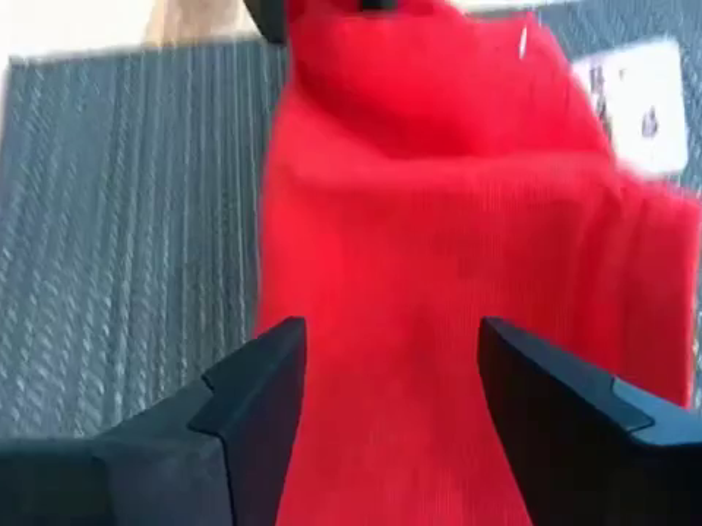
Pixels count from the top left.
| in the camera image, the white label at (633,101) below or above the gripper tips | above |
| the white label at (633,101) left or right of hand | right |
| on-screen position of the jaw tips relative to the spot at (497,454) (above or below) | above |
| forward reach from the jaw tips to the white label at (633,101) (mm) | 134 |
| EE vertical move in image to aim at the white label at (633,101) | up |
